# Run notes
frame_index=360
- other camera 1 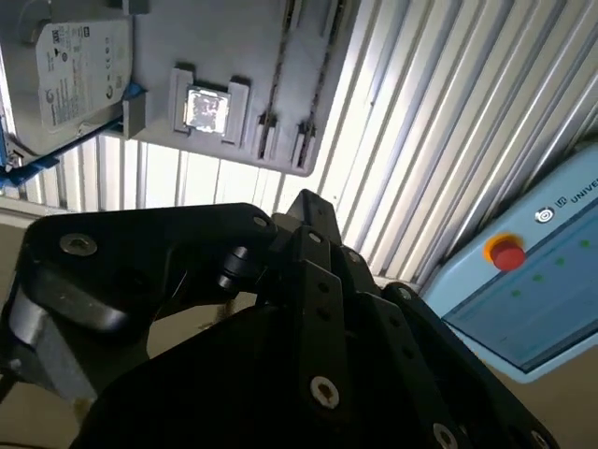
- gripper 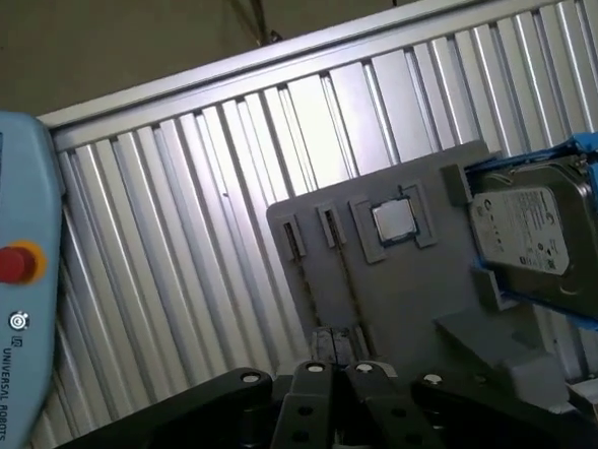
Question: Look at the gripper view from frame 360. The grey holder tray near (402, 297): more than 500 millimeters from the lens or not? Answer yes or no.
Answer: No

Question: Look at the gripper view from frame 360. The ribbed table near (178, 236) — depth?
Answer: 364 millimeters

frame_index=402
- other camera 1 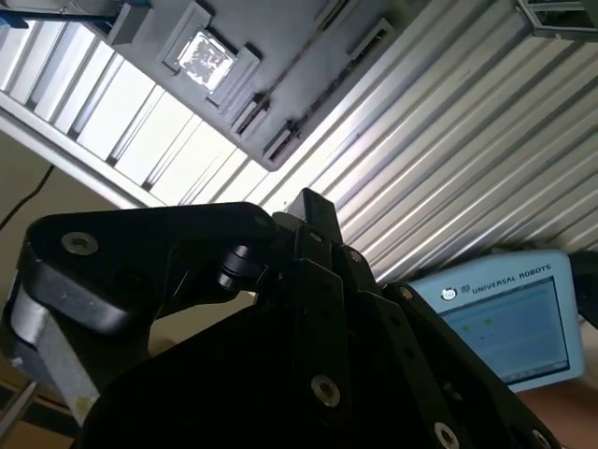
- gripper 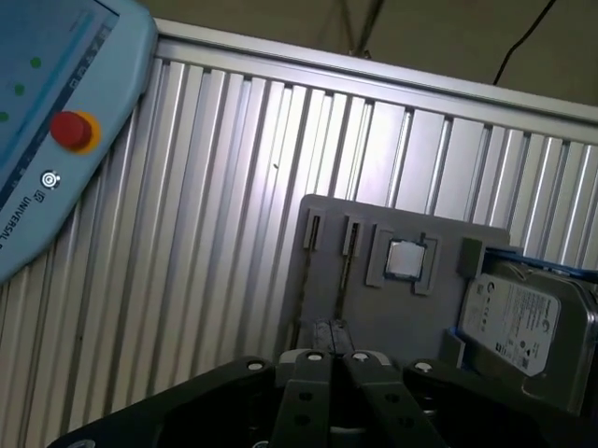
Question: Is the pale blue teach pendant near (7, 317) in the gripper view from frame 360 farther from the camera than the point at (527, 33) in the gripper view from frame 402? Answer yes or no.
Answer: No

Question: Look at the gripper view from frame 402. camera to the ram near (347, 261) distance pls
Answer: 350 millimeters

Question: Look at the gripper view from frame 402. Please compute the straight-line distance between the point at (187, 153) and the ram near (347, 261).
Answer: 185 millimeters

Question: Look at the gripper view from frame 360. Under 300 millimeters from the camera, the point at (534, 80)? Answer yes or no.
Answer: No

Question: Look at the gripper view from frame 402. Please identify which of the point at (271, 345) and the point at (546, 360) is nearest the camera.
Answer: The point at (546, 360)

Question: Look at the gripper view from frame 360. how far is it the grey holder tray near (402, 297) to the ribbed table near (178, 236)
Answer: 210 millimeters

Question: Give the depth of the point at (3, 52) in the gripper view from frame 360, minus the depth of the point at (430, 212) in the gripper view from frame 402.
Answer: 793 millimeters

